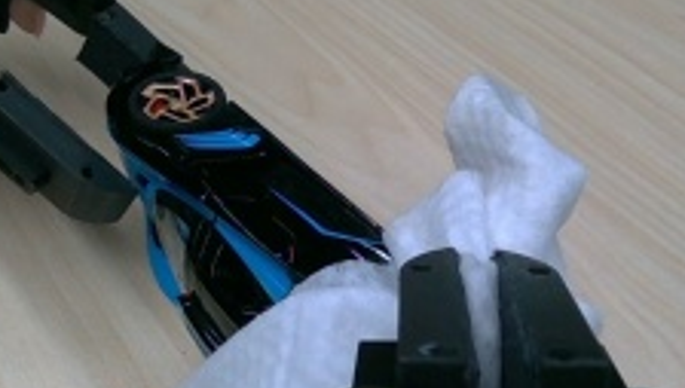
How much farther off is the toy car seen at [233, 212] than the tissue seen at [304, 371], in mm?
~52 mm.
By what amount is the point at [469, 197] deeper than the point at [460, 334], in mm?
~29 mm.
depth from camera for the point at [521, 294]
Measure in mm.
~87 mm.
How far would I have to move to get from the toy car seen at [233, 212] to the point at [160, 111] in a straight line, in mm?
~36 mm.
